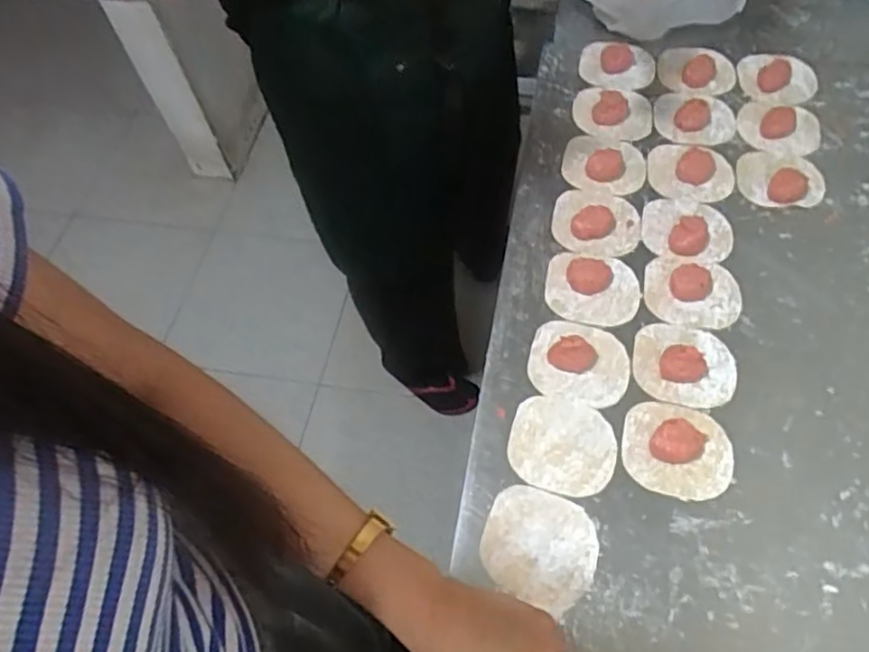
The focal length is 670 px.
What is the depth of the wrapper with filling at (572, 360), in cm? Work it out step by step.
Edge pixels: (529, 352), (630, 378)
Real size ≈ 9.0 cm
Size in the image = √((630 - 529)² + (378 - 352)²) = 104 px
Distance = focal length · real size / size in the image = 670 · 9.0 / 104 = 58.0 cm
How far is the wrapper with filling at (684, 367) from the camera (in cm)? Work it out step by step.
Edge pixels: (631, 368), (737, 368)
Real size ≈ 9.1 cm
Size in the image = 737 - 631 = 106 px
Distance = focal length · real size / size in the image = 670 · 9.1 / 106 = 57.5 cm
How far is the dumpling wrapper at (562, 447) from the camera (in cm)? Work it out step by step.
Edge pixels: (507, 447), (617, 447)
Real size ≈ 9.0 cm
Size in the image = 617 - 507 = 110 px
Distance = focal length · real size / size in the image = 670 · 9.0 / 110 = 54.8 cm
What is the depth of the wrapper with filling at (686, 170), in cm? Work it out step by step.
Edge pixels: (647, 168), (734, 179)
Real size ≈ 9.2 cm
Size in the image = √((734 - 647)² + (179 - 168)²) = 88 px
Distance = focal length · real size / size in the image = 670 · 9.2 / 88 = 70.0 cm
